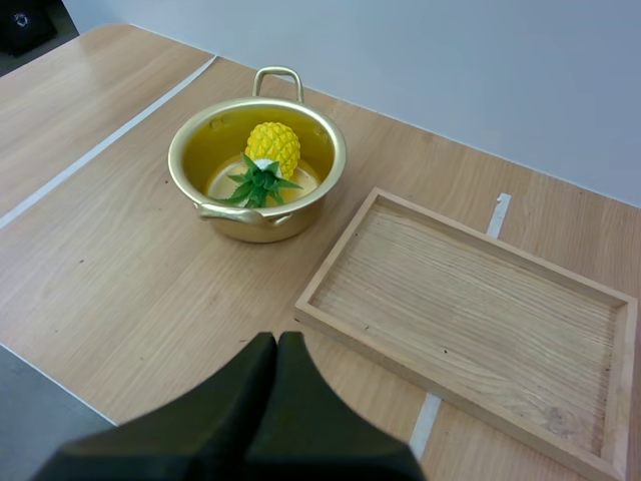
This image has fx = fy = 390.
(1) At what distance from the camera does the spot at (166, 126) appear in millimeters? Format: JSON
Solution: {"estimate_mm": 485}
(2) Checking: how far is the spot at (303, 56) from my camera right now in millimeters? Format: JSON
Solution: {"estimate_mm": 510}
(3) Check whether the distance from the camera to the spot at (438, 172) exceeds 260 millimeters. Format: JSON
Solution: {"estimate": true}
